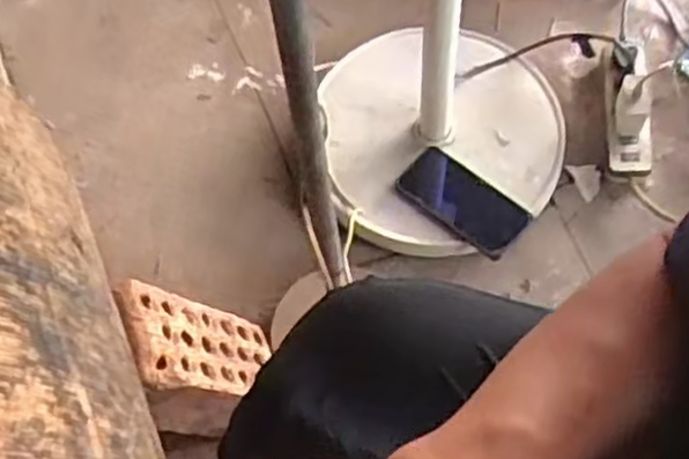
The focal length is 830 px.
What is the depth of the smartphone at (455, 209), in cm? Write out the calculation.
Edges: (409, 165), (514, 241)
Real size across the view: about 15.9 cm
Size in pixels = sqrt((514 - 409)^2 + (241 - 165)^2) = 130 px
Depth = focal length * real size / size in pixels = 830 * 15.9 / 130 = 101.5 cm
